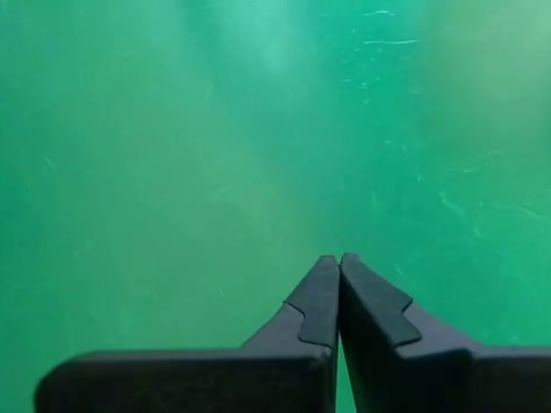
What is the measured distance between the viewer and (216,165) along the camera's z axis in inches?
9.77

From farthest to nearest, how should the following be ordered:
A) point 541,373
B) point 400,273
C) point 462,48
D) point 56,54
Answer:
point 56,54 > point 462,48 > point 400,273 > point 541,373

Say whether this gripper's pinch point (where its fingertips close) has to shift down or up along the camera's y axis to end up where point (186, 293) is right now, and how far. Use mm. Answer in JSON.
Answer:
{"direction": "down", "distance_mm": 32}

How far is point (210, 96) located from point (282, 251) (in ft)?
0.41

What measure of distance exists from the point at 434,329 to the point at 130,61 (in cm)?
29.4

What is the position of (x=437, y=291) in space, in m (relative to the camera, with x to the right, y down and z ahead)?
(0.091, 0.048, 0.203)

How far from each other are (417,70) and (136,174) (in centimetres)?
20.4

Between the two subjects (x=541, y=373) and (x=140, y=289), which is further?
(x=140, y=289)

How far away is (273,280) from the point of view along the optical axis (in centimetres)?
21.8

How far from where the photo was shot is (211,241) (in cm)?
23.1

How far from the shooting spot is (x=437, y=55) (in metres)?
0.25

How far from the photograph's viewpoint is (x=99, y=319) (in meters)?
0.23

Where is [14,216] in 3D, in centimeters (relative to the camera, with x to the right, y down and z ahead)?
(-17.1, 0.6, 25.7)

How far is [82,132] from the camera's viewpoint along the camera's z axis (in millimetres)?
272

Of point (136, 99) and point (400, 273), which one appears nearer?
point (400, 273)

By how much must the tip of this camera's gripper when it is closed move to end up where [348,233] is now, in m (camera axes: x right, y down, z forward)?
(0.025, -0.003, 0.113)

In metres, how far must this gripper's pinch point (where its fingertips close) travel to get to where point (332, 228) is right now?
0.12

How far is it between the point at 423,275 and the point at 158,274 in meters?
0.15

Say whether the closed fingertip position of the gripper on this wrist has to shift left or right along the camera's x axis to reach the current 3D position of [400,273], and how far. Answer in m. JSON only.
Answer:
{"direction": "right", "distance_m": 0.052}

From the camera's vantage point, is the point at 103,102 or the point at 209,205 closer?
the point at 209,205

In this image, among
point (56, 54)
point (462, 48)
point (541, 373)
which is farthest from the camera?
point (56, 54)

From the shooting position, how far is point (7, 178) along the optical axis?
26.7cm

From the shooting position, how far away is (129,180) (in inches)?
9.98

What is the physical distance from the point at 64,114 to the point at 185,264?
14.9 cm

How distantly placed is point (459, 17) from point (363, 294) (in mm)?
269

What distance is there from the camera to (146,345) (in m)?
0.22

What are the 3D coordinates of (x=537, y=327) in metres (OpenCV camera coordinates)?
(0.141, 0.065, 0.189)
